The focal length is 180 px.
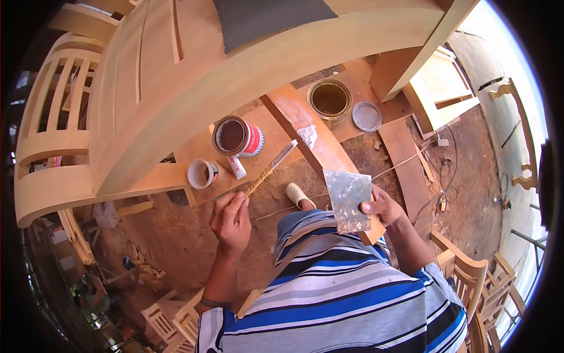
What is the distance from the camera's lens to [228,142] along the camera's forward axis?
0.480m

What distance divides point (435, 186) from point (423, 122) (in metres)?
1.094

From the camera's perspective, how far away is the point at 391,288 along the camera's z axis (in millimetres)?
167

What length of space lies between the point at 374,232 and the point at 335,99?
40.8 cm

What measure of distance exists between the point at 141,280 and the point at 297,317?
327.7 centimetres

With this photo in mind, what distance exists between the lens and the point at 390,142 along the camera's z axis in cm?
103.4

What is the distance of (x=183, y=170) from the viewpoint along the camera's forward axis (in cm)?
55.4

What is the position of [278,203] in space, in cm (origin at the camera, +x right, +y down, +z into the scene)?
(0.8, 14.9, 133.2)

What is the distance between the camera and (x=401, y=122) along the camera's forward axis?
1.008 m

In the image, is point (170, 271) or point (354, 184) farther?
point (170, 271)

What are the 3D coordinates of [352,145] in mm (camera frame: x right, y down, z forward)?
(516, -261, 1146)

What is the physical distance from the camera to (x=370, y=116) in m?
0.457

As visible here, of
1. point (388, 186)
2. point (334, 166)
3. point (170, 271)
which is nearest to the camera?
point (334, 166)

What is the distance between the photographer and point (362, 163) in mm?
1157

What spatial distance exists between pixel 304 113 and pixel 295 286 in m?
0.269

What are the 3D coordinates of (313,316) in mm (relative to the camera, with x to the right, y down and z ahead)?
(43, 155, 166)

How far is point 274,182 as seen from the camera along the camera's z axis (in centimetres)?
133.0

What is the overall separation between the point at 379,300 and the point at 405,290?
4.0cm

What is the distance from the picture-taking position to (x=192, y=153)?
618mm

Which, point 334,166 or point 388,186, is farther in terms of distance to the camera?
point 388,186

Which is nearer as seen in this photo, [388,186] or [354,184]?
[354,184]

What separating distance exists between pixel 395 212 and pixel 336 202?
13.0cm

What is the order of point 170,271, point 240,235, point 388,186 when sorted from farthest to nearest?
point 170,271, point 388,186, point 240,235
